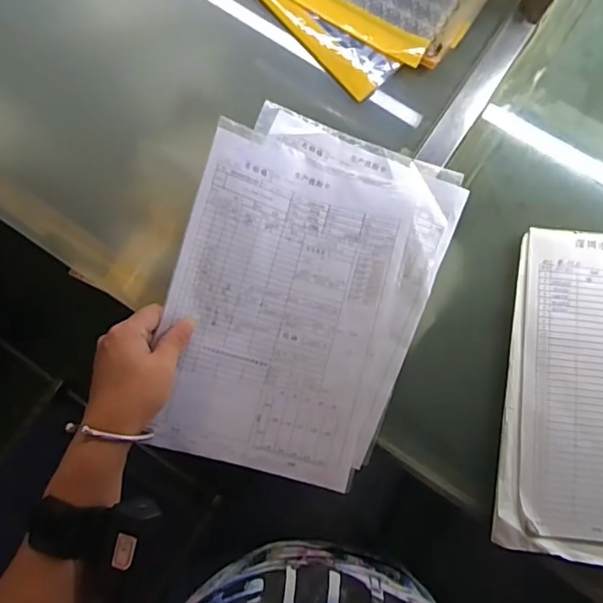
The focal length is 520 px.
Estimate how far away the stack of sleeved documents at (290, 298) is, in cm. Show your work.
Edge pixels: (350, 135), (226, 463)
Real size ≈ 33.3 cm
Size in pixels = √((350 − 226)² + (463 − 135)²) = 351 px
Distance = focal length × real size ÷ size in pixels = 520 × 33.3 ÷ 351 = 49.3 cm
